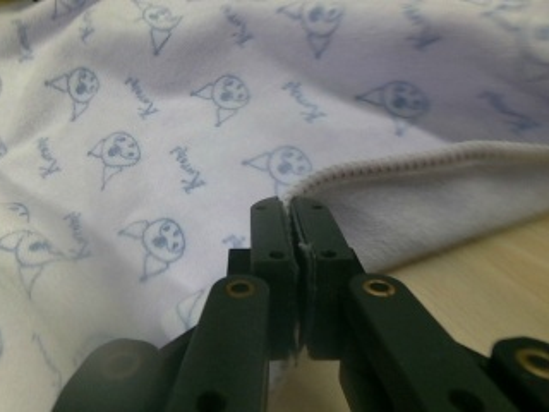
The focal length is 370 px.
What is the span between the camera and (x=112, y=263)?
5.30 inches

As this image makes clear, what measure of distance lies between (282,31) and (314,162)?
6.9 centimetres

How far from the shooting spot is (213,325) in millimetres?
61

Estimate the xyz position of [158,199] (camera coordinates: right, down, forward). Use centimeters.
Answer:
(-5.0, -0.3, 15.8)

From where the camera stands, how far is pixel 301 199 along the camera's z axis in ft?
0.371

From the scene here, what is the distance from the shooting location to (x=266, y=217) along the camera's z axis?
0.099 metres

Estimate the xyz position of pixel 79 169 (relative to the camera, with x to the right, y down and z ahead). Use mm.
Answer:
(-92, -17, 171)

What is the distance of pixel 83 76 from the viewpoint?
0.640 feet

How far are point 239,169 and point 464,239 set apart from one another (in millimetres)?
90

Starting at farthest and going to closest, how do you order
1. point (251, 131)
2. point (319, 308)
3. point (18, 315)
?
point (251, 131) → point (18, 315) → point (319, 308)

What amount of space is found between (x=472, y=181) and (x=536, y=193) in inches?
0.86

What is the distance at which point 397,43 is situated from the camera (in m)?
0.160

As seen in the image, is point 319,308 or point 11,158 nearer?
point 319,308

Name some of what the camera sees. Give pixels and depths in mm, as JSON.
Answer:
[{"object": "folded-over hem", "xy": [440, 158], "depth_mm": 128}]

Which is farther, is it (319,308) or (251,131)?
(251,131)

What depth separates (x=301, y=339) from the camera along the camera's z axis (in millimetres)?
87

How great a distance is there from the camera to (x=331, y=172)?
0.129 meters
